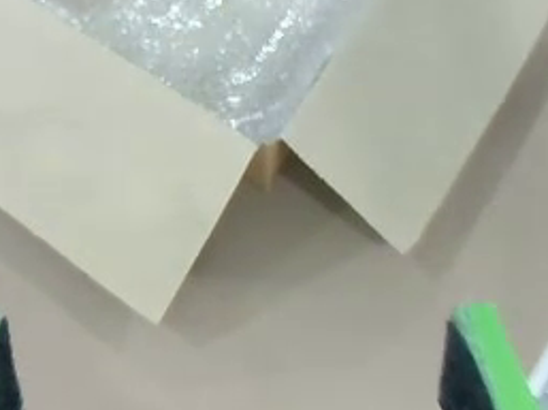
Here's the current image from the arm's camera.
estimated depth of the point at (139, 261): 443 mm
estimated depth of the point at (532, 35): 497 mm
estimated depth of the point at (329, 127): 415 mm
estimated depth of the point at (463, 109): 470 mm
